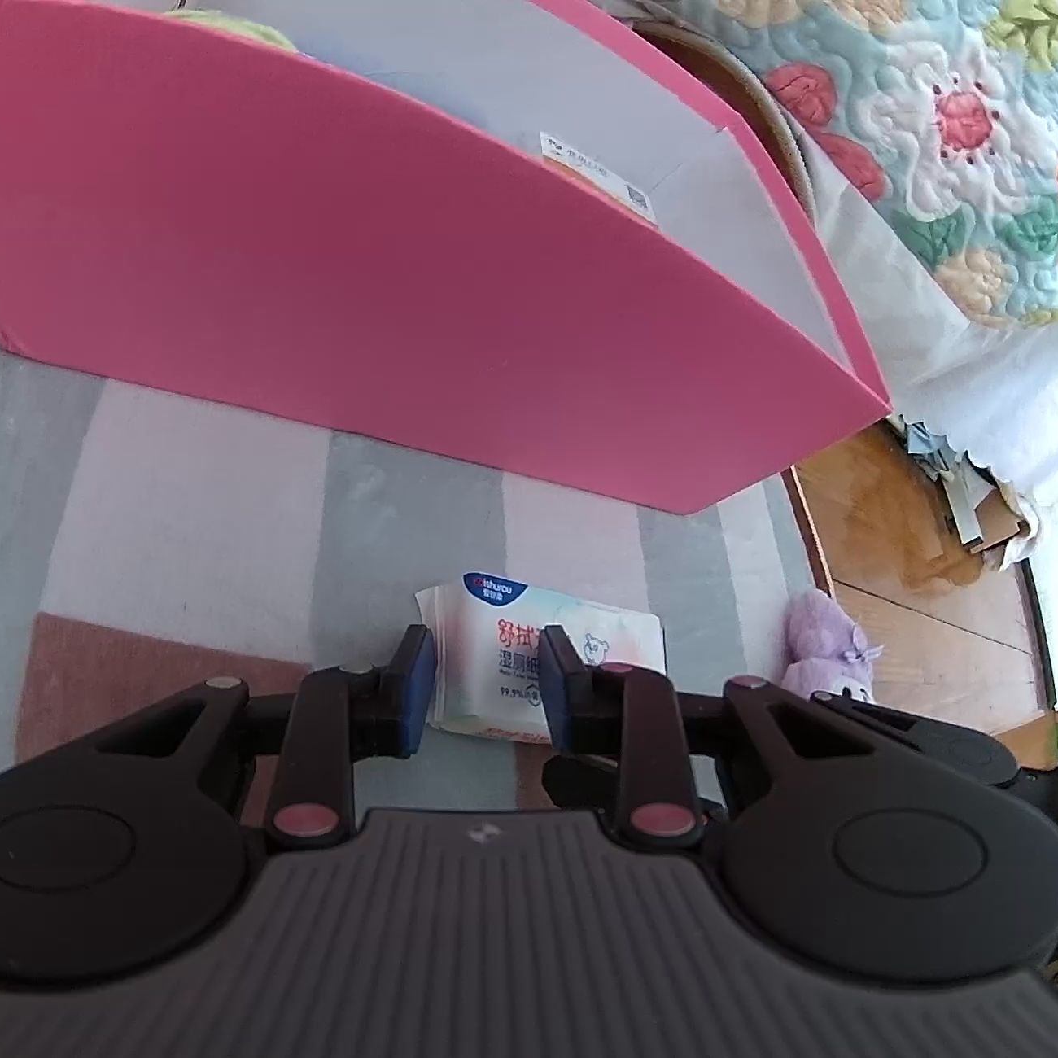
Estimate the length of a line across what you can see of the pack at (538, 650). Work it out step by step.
Physical size ≈ 4.1 cm
Edge pixels: (528, 743), (546, 588)
Apparent size = √((546 − 528)² + (743 − 588)²) = 156 px
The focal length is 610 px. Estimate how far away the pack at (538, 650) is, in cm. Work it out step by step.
Distance from the camera = focal length × physical size ÷ apparent size = 610 × 4.1 ÷ 156 = 16.0 cm
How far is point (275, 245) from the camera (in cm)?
11.2
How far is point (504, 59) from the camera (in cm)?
23.9
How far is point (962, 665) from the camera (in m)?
0.501
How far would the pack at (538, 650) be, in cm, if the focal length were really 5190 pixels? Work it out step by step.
Distance from the camera = focal length × physical size ÷ apparent size = 5190 × 4.1 ÷ 156 = 136.4 cm
